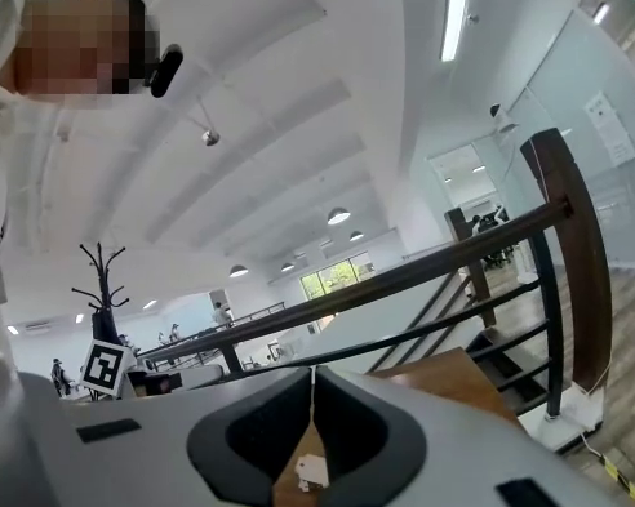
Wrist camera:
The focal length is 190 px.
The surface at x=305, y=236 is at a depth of 6450 millimeters.
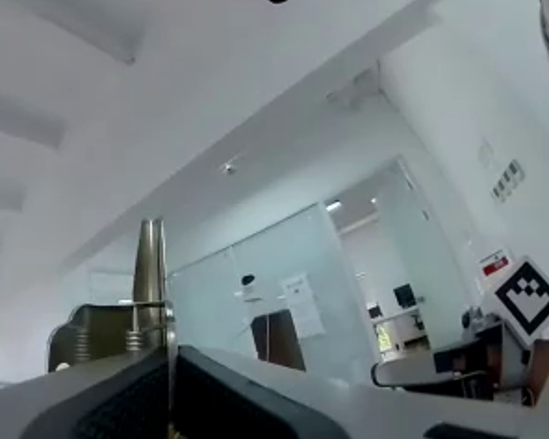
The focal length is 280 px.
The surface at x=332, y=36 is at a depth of 1200 millimeters.
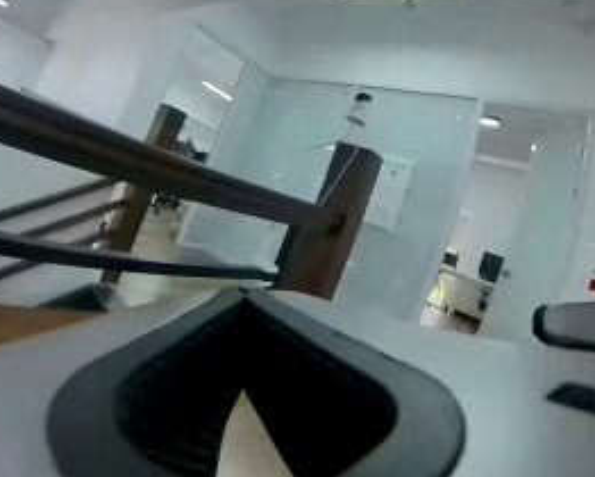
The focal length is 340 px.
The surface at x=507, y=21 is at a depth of 2477 millimeters.
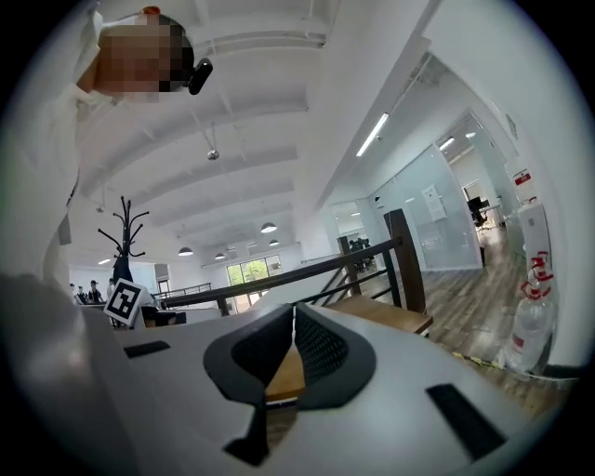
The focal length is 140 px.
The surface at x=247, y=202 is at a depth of 4555 millimeters.
